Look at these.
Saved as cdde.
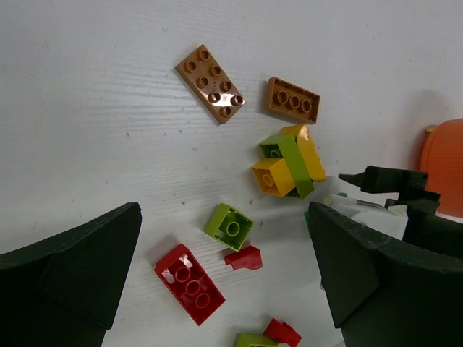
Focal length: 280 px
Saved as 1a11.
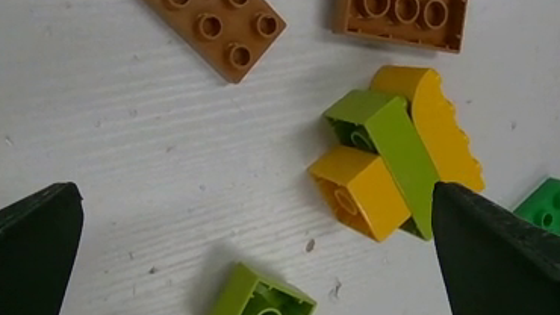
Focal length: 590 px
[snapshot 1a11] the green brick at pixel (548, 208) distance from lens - 31.6 cm
